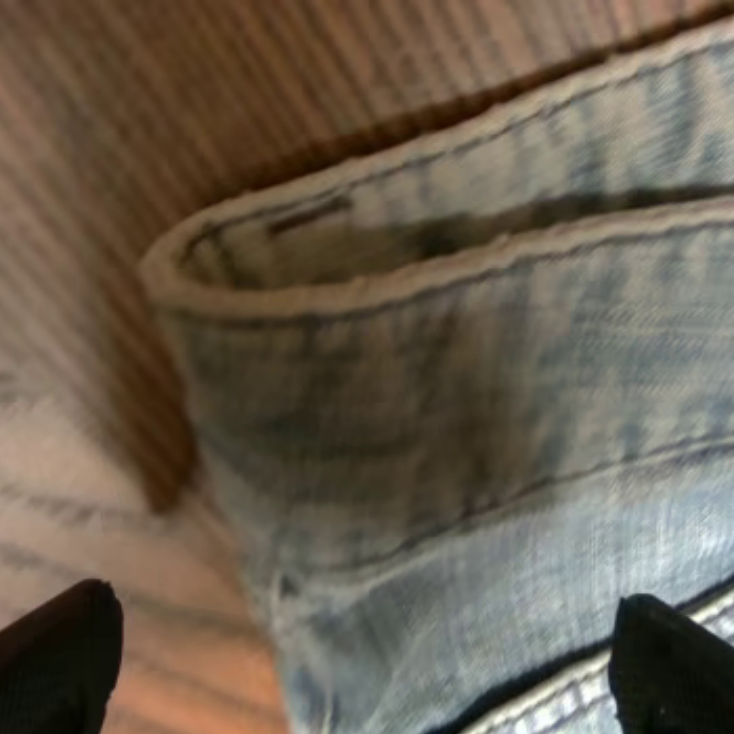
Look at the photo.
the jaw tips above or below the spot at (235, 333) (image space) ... below
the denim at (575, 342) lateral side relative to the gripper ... right
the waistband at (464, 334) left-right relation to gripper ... right
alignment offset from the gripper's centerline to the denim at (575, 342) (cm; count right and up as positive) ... (3.2, 3.1)
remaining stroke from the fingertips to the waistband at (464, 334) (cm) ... 2.4
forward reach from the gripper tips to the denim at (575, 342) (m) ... 0.026
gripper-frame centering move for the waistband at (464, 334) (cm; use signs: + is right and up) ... (1.5, 3.3)
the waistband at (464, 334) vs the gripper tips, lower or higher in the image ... higher
